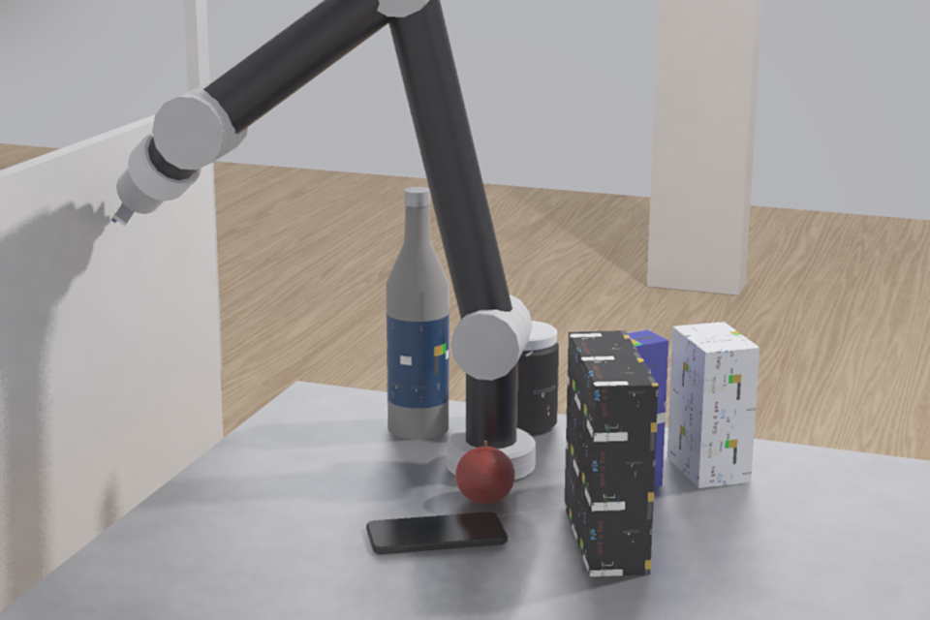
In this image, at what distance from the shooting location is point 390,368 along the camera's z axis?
78.67 inches

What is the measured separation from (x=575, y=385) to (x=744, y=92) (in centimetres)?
348.8

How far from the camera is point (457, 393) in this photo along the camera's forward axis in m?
4.389

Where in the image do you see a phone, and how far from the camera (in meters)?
[436, 533], 1.736 meters

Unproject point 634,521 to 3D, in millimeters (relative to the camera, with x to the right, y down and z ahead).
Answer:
(168, 210, 1646)

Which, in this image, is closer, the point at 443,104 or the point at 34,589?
the point at 34,589

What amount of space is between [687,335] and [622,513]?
304 millimetres

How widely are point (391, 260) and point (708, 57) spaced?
50.79 inches

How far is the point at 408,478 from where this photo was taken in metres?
1.895

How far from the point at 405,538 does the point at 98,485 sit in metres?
0.450

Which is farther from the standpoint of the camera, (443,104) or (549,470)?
(549,470)

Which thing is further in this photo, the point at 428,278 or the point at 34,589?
the point at 428,278

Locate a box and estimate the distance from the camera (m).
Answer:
(610, 452), 1.621 m

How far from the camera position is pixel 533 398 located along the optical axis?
78.77 inches

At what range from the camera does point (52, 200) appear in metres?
1.816

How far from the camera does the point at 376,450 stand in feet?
6.468

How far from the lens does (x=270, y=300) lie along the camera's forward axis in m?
5.171

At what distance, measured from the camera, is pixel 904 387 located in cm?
445.3

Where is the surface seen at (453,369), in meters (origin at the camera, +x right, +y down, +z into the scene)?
(-0.031, 0.164, 4.570)
